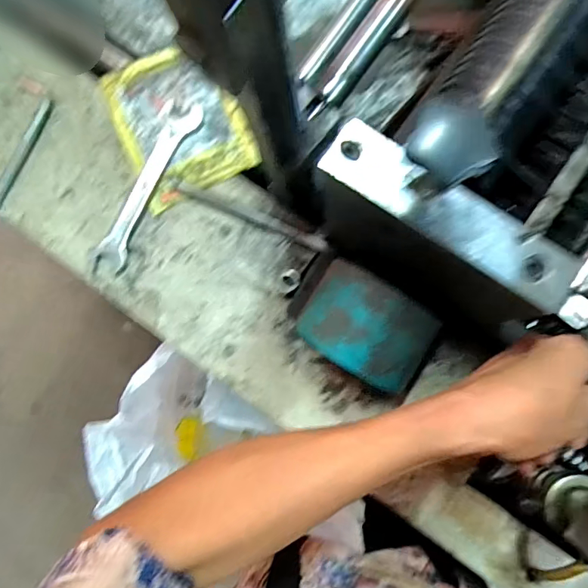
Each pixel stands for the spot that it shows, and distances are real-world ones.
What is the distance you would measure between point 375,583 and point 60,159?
19.08 inches

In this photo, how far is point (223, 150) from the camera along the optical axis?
43.2cm

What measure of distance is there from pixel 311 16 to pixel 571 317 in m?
0.43

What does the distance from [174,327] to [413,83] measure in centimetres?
37.1

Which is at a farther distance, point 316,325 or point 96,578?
point 316,325

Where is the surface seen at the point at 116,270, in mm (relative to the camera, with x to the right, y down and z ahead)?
(-163, -22, 426)

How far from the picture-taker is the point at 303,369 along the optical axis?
407 millimetres

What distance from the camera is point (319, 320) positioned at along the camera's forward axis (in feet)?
1.13

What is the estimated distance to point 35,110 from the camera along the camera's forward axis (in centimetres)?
45.6

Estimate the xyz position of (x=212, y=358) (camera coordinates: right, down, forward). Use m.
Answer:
(-0.073, 0.058, 0.413)

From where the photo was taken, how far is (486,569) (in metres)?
0.38

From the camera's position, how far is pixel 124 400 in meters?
0.56

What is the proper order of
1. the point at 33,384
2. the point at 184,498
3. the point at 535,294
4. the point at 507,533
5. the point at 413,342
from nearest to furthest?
the point at 535,294 → the point at 184,498 → the point at 413,342 → the point at 507,533 → the point at 33,384

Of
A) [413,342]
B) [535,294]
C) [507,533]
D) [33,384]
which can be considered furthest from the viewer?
[33,384]

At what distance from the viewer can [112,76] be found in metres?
0.45

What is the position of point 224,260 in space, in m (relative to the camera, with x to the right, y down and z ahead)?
(-0.064, -0.031, 0.423)

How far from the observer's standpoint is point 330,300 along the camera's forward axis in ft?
1.13

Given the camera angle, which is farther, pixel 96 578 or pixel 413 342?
pixel 413 342

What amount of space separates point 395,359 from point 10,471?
1447 millimetres

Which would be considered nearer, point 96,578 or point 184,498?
point 96,578

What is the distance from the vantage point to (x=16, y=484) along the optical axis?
1.38 metres

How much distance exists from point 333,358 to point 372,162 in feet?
0.48

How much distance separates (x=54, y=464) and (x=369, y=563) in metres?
1.28
